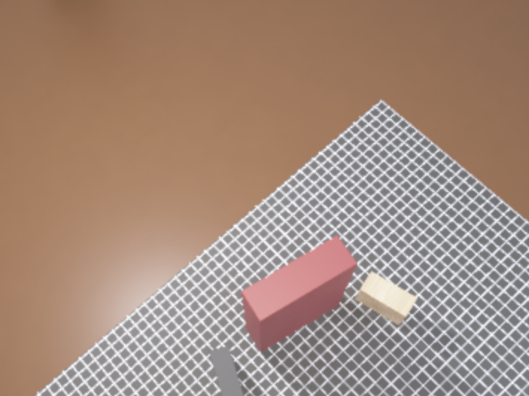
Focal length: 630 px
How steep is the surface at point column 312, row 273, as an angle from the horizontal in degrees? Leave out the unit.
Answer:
0
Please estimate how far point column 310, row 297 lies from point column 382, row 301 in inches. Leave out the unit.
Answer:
6.5
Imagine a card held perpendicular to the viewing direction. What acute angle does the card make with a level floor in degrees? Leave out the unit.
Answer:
24
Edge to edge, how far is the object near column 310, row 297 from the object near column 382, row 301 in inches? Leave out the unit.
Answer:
1.1
